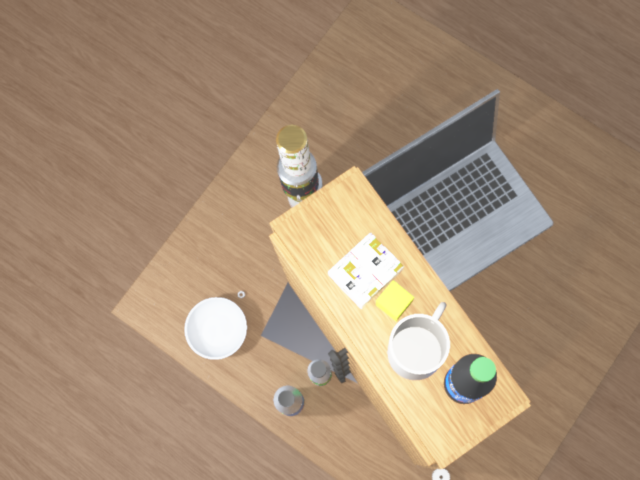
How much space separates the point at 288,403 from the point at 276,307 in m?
0.238

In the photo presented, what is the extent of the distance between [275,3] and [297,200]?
1229 mm

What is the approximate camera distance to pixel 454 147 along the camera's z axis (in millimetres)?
1789

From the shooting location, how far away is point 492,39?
2730 millimetres

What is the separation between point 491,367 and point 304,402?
2.326 feet

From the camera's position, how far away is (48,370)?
2554 millimetres

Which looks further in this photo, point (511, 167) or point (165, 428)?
point (165, 428)

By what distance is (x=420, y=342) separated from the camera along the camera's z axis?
4.472 ft

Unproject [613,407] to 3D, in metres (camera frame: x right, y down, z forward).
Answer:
(0.801, 0.457, 2.458)

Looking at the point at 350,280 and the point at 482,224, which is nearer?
the point at 350,280

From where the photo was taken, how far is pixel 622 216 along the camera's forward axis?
1.837 meters

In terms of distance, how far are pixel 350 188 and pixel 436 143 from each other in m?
0.360

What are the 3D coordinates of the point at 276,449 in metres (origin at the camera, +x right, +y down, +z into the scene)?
(-0.119, 0.575, 2.473)

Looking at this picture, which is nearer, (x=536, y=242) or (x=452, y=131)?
(x=452, y=131)

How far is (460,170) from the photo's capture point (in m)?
1.863

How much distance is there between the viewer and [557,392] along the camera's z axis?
5.775 feet

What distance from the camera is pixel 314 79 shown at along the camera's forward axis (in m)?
1.939
